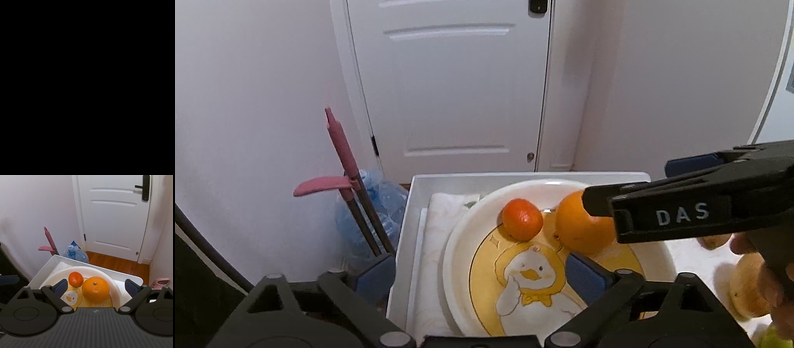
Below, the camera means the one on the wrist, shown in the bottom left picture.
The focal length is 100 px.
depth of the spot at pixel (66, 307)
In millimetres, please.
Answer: Approximately 62 millimetres.
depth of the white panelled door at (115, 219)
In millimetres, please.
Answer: Approximately 959 millimetres.
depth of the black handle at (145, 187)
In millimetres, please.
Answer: Approximately 569 millimetres.
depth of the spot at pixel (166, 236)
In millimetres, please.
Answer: Approximately 662 millimetres.
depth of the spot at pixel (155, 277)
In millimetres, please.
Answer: Approximately 813 millimetres.
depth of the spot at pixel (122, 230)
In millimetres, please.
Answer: Approximately 1019 millimetres.
